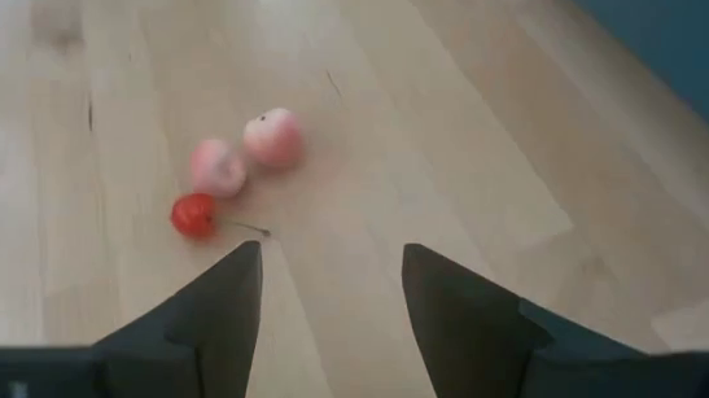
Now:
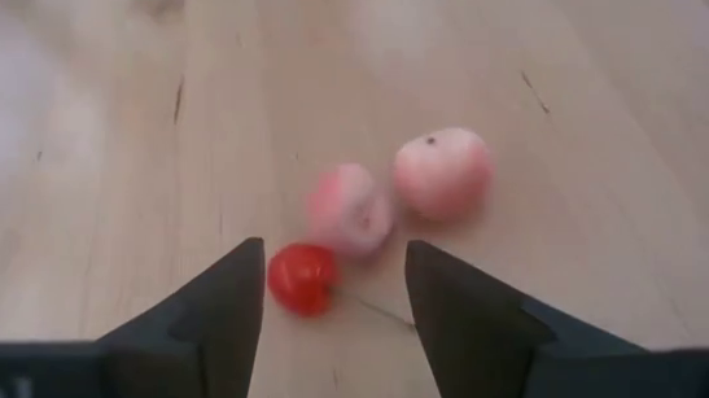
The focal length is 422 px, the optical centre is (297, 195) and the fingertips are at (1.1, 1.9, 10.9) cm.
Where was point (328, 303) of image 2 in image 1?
[212, 227]
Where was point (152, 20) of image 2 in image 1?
[55, 50]
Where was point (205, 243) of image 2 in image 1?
[126, 210]
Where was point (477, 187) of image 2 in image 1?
[291, 144]
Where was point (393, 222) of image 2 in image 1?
[247, 172]
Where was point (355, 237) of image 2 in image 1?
[223, 185]
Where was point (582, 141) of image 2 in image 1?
[359, 111]
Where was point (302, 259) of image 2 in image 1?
[192, 203]
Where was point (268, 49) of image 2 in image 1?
[155, 65]
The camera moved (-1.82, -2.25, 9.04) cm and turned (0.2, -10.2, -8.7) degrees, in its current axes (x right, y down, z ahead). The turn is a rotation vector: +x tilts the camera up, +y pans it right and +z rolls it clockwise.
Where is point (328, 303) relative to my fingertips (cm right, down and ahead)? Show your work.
Same point in image 1: (212, 227)
Lens distortion: small
Without the rotation = (212, 227) rotated by (-0.2, 10.2, 8.7) degrees = (284, 220)
Parallax in y = 220 - 303 = -83 px
Pixels from centre = 220 - 195 = 25 px
Depth = (focal length × move down - pixels from centre × move ahead) / parallax = (422 × (-2.25) - 25 × 9.04) / (-83) = (-949.5 - 226) / (-83) = -1175.5 / (-83) = 14.2 cm
Right of the camera = (x - centre x) × depth / focal length = (328 - 297) × 14.2 / 422 = 1.0 cm
Down from the camera = (y - centre y) × depth / focal length = (303 - 195) × 14.2 / 422 = 3.6 cm
Offset = (right, down, depth) - fingertips = (1.0, 3.6, 14.2) - (1.1, 1.9, 10.9) = (-0.1, 1.7, 3.3) cm
If I closed now, would that point be between the fingertips? no
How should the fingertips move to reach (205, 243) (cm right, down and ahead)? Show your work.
Same point in image 1: (126, 210)
Lens distortion: small
Without the rotation = (126, 210) rotated by (-0.2, 10.2, 8.7) degrees = (208, 191)
Parallax in y = 191 - 243 = -52 px
Pixels from centre = 191 - 195 = -4 px
Depth = (focal length × move down - pixels from centre × move ahead) / parallax = (422 × (-2.25) - (-4) × 9.04) / (-52) = (-949.5 - (-36.16)) / (-52) = -913.34 / (-52) = 17.6 cm
Right of the camera = (x - centre x) × depth / focal length = (205 - 297) × 17.6 / 422 = -3.8 cm
Down from the camera = (y - centre y) × depth / focal length = (243 - 195) × 17.6 / 422 = 2.0 cm
Offset = (right, down, depth) - fingertips = (-3.8, 2.0, 17.6) - (1.1, 1.9, 10.9) = (-4.9, 0.1, 6.7) cm
If I closed now, would that point be between the fingertips? no
